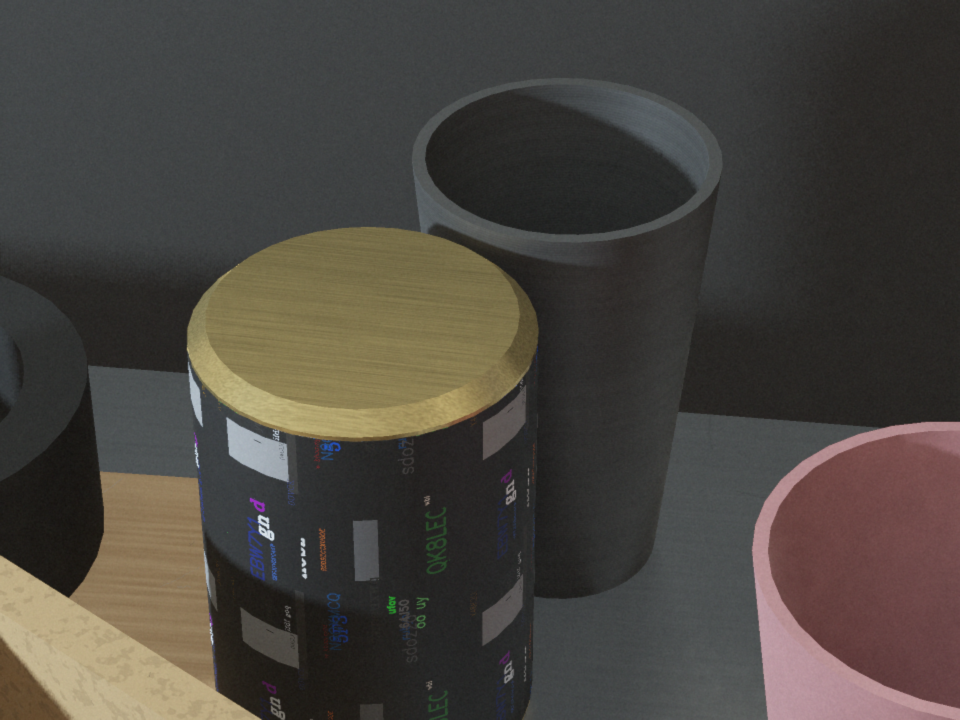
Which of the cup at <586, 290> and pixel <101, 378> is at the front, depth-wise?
cup at <586, 290>
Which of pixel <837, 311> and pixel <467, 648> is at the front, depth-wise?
pixel <467, 648>
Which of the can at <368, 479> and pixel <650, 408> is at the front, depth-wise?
can at <368, 479>
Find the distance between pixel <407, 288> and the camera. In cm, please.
53.6
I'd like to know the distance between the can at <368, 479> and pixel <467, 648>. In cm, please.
5.7
